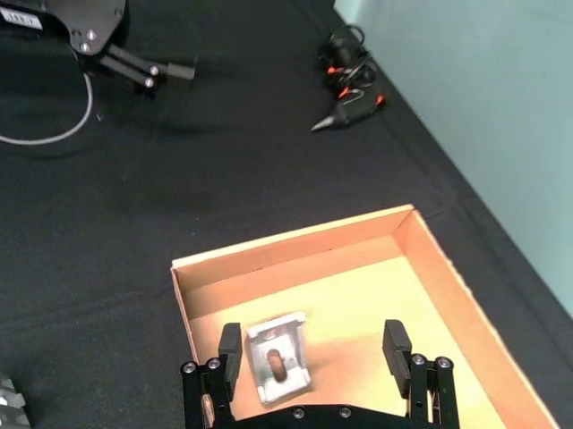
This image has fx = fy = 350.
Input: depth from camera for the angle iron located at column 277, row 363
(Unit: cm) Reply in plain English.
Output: The angle iron located at column 277, row 363 sits 22.6 cm from the camera.
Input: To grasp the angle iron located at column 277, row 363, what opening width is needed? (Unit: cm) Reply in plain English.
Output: The width of the angle iron located at column 277, row 363 is 3.5 cm.
